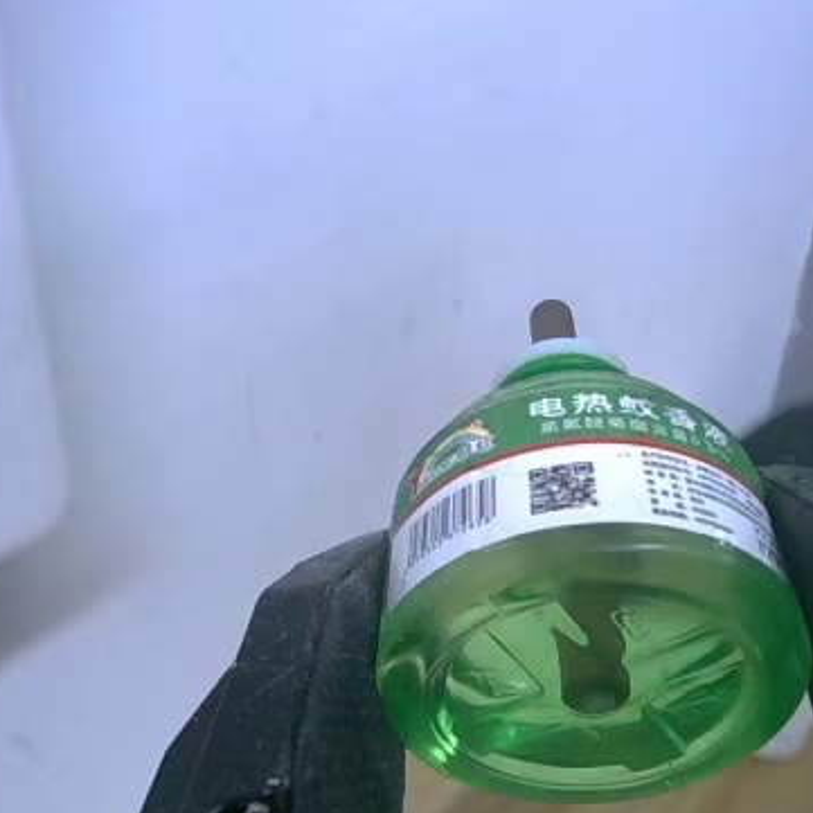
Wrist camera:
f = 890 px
[request] Give your best guess for how wide the green bottle at pixel 593,636 is. (in metres) No need to be exact.
[reply] 0.05
[request] Find the depth of the green bottle at pixel 593,636. (in metres) No need to be exact.
[reply] 0.09
